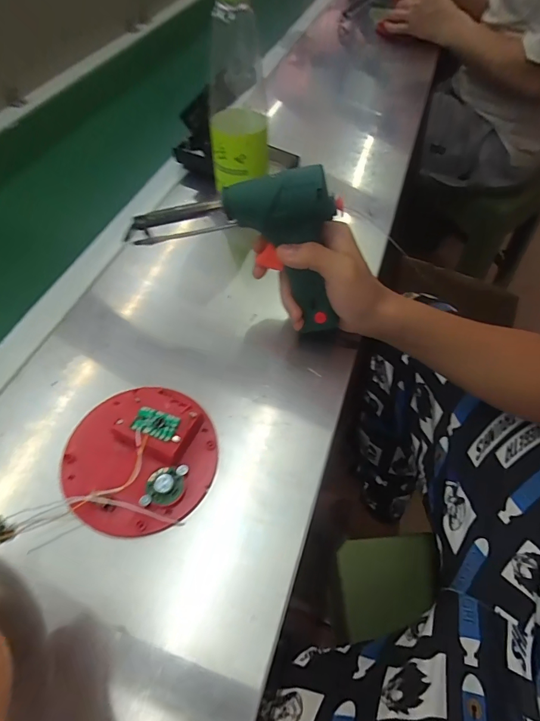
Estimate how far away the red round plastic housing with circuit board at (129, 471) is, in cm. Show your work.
Edges: (60, 462), (218, 462)
Physical size ≈ 12.6 cm
Size in the image = 218 - 60 = 158 px
Focal length ≈ 390 px
Distance from the camera = focal length × physical size / size in the image = 390 × 12.6 / 158 = 31.1 cm
